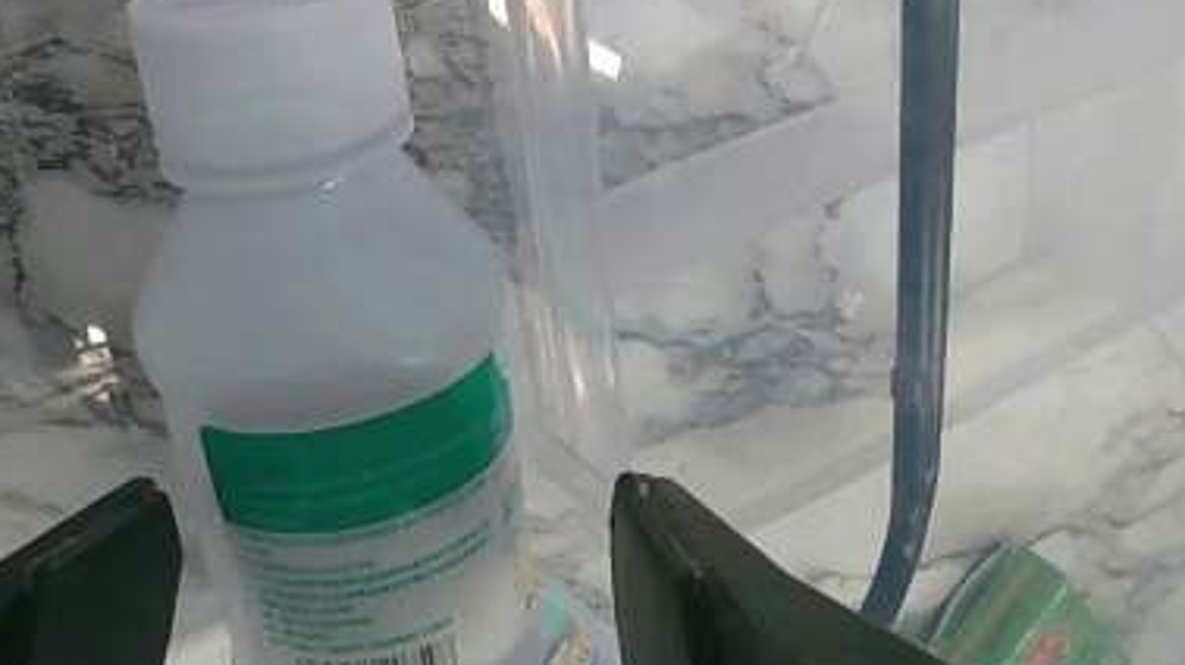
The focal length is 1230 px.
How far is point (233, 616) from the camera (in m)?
0.15
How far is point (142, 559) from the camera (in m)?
0.13
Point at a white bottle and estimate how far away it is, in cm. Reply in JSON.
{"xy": [324, 302], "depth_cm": 13.0}
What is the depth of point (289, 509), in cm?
13.8
